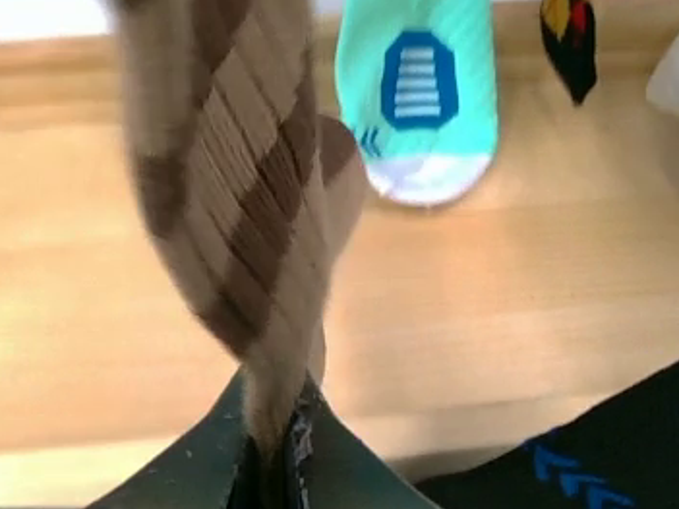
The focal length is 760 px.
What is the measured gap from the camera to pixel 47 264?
0.35 m

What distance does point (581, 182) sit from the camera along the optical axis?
0.39 meters

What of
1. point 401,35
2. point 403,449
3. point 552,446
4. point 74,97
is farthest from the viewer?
point 74,97

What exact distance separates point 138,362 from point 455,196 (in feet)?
0.56

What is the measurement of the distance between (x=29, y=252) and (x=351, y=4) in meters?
0.19

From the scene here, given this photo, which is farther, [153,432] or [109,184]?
[109,184]

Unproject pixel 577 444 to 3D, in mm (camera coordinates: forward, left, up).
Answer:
(179, -55, -44)

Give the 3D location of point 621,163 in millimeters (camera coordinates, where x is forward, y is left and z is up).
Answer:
(396, -144, 46)

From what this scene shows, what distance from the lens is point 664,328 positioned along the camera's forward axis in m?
0.34

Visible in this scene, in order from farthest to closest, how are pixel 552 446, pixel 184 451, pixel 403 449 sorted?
pixel 403 449, pixel 552 446, pixel 184 451

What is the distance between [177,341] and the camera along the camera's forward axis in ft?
1.08

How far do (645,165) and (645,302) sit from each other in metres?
0.08

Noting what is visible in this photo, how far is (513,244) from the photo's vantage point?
1.197 feet

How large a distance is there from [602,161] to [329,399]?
0.634ft

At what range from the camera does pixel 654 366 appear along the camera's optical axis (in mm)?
329

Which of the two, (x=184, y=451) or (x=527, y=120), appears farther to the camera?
(x=527, y=120)

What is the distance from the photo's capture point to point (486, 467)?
0.670 feet

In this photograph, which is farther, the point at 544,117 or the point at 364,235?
the point at 544,117

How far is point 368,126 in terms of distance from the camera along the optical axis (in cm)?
36.0

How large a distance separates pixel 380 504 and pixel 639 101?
39.2 cm

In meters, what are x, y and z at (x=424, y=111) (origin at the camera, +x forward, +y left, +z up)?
(0.372, -0.041, 0.069)

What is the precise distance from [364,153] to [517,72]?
11.8cm

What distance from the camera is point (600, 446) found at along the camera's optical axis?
0.572ft
